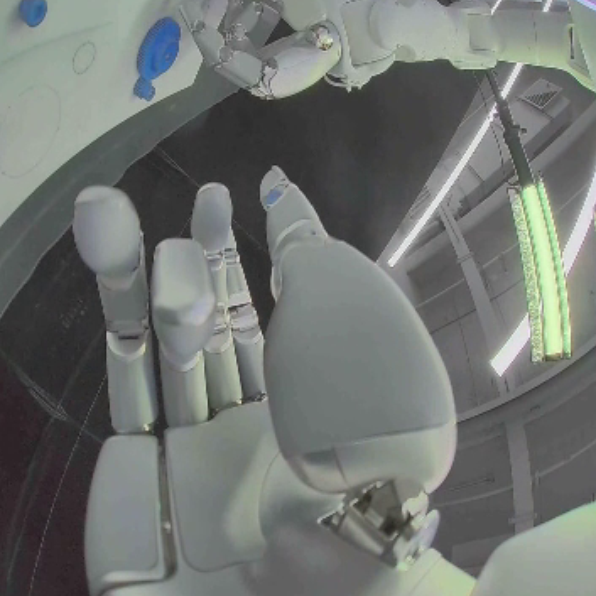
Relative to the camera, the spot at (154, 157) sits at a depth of 73 centimeters.
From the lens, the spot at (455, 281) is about 226 centimeters away.
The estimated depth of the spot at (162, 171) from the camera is 76 centimeters.
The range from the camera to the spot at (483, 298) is 163 centimeters.
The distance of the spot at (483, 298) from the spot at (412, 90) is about 157 centimeters.
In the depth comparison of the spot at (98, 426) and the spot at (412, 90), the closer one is the spot at (98, 426).
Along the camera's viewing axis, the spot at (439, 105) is 85 centimeters out.
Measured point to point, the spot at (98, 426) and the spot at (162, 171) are 79 centimeters apart.
